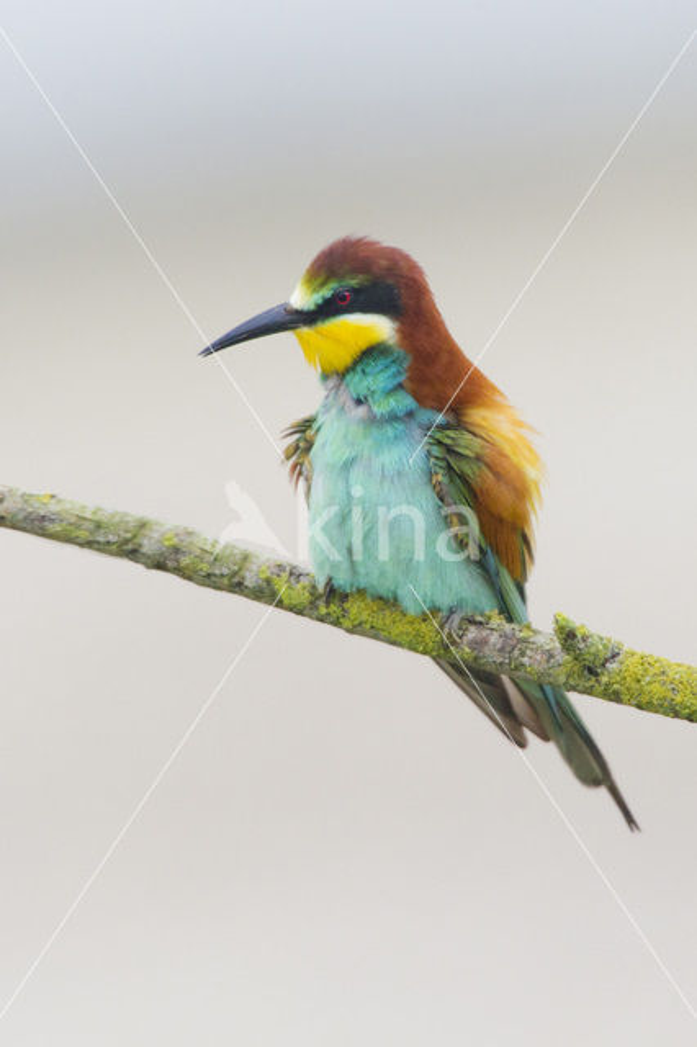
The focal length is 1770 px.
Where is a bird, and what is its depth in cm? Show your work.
Location: (418, 471)
Opposite edges: (319, 256), (629, 825)
Apparent size = sqrt((629 - 319)^2 + (825 - 256)^2) = 648 px
Physical size: about 20.5 cm
Depth = focal length * physical size / apparent size = 1770 * 20.5 / 648 = 56.0 cm
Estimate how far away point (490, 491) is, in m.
0.558
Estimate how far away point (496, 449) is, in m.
0.555
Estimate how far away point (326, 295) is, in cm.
54.4
